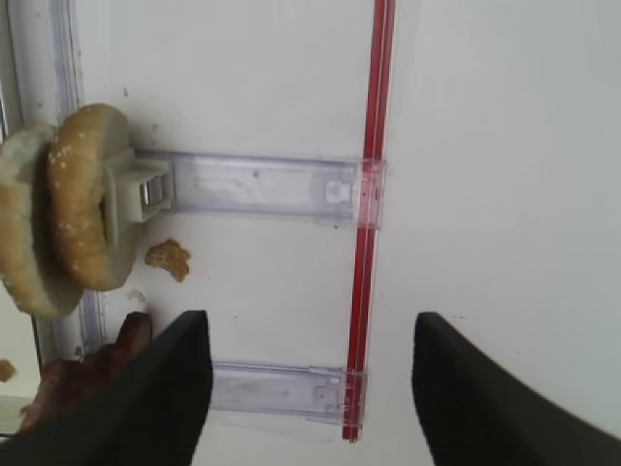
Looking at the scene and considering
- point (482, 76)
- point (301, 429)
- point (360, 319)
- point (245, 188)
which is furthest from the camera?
point (301, 429)

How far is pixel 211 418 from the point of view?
314mm

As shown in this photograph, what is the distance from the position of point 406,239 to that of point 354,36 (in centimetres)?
11.2

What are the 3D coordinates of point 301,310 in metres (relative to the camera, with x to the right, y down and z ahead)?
(-0.007, 0.055, 0.286)

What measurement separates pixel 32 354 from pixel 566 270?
12.94 inches

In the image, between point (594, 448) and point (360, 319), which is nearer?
point (594, 448)

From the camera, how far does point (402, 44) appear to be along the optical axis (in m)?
0.24

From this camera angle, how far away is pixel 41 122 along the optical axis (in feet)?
0.85

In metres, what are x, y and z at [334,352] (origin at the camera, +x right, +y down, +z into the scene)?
(0.013, 0.083, 0.294)

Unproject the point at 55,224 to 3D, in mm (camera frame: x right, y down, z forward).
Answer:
(-103, 3, 191)

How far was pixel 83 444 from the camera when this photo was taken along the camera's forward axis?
2.57 inches

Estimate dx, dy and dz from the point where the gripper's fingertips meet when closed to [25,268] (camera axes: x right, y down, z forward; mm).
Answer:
(-108, -14, 61)

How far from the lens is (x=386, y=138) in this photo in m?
0.25

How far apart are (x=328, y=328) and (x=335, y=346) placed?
0.042 ft

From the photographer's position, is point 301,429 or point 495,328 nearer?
point 495,328

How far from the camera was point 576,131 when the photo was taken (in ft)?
0.81

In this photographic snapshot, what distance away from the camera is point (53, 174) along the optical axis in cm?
18.9

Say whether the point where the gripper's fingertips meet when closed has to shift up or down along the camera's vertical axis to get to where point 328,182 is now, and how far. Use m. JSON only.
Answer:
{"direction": "up", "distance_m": 0.053}

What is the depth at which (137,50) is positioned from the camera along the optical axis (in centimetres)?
24.6

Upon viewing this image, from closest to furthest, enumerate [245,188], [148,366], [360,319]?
[148,366] → [245,188] → [360,319]

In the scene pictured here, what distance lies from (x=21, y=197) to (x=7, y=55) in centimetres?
11.8

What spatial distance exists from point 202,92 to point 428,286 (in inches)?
6.57

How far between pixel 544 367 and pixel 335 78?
0.697 feet

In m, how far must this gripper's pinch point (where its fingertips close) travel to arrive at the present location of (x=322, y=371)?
0.19

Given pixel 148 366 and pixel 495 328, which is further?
pixel 495 328

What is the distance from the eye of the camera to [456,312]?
0.28 meters

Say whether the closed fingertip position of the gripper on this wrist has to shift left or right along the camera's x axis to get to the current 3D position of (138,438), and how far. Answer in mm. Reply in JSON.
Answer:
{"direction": "left", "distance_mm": 28}
